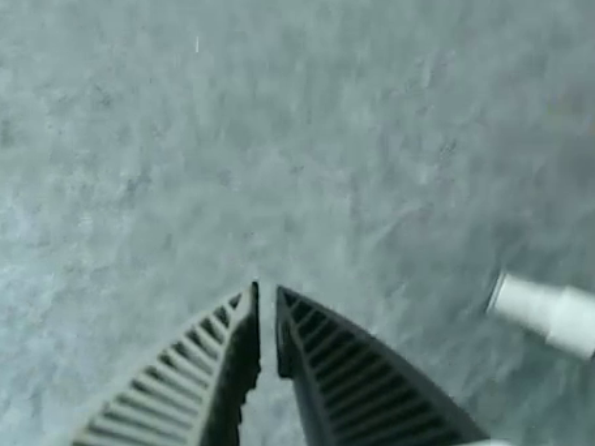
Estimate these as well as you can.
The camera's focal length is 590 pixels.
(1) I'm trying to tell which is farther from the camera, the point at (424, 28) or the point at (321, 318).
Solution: point at (424, 28)
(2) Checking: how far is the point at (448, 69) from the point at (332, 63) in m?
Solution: 0.054
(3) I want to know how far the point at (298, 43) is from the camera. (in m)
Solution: 0.281
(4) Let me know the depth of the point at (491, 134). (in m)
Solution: 0.252
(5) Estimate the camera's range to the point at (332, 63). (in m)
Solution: 0.275
